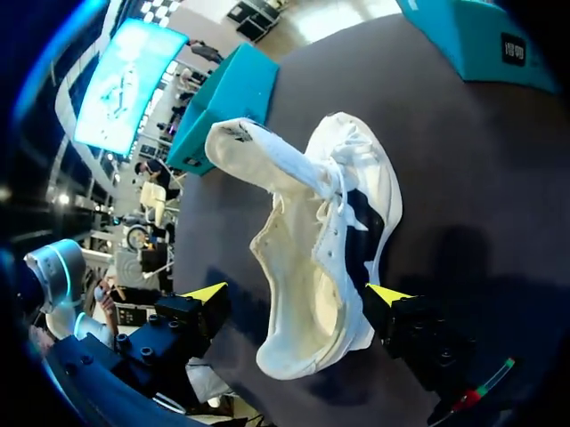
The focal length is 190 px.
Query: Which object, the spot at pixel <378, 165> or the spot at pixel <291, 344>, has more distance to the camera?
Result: spot at pixel <378, 165>
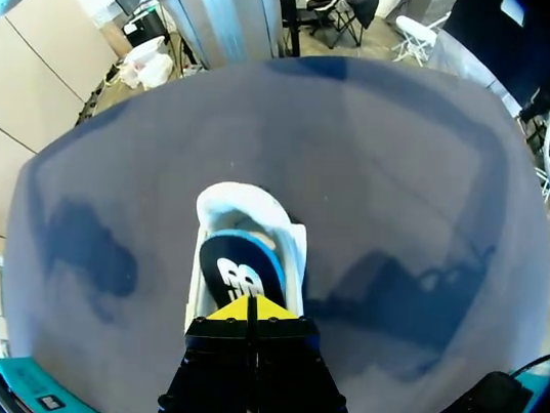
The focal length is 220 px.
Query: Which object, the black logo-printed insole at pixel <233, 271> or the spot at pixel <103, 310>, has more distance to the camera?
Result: spot at pixel <103, 310>
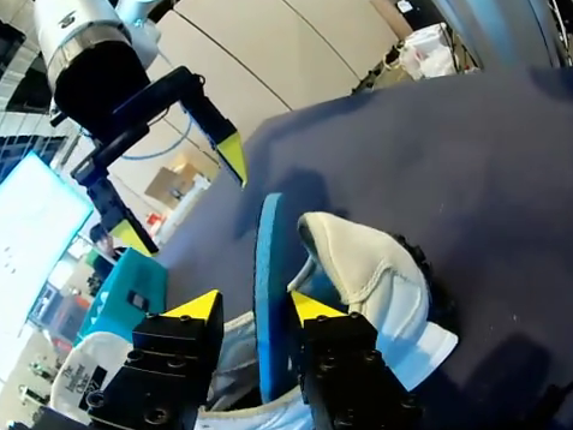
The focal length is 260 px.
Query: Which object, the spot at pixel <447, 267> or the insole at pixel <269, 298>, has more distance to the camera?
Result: spot at pixel <447, 267>
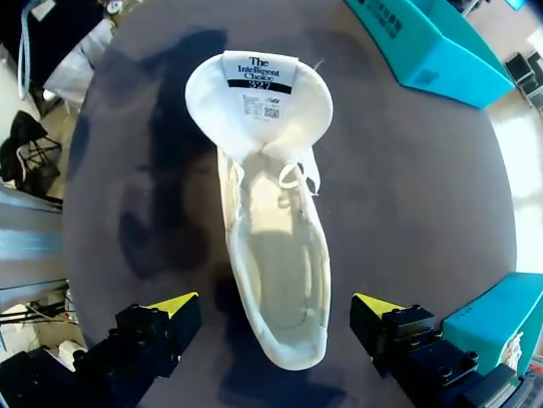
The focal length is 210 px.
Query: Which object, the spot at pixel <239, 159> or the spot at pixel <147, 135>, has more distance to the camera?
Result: spot at pixel <147, 135>
